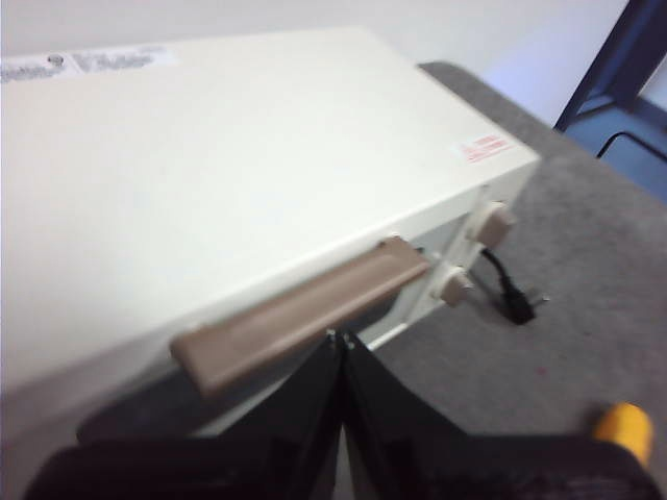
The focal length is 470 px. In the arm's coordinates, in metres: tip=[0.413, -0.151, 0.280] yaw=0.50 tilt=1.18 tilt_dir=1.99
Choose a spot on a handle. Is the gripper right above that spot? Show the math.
Handle: pixel (301, 309)
Spot straight below the gripper: (312, 459)
Gap right in the image ≈ -0.007 m
Gap up in the image ≈ 0.071 m
Image right, in the arm's axes = (cos(yaw), sin(yaw)) = (cos(0.50), sin(0.50)) = (0.878, 0.479)
Image up, in the arm's axes = (-sin(yaw), cos(yaw)) = (-0.479, 0.878)
Move = gap right × image right + gap up × image up = -0.007 × (0.878, 0.479) + 0.071 × (-0.479, 0.878) = (-0.040, 0.059) m
Goal = tip + move = (0.413, -0.151) + (-0.040, 0.059) = (0.373, -0.092) m
Length of the move = √((-0.040)² + 0.059²) = 0.071 m
Lined up (within 0.02 m)? 0.071 ≥ 0.02, so no
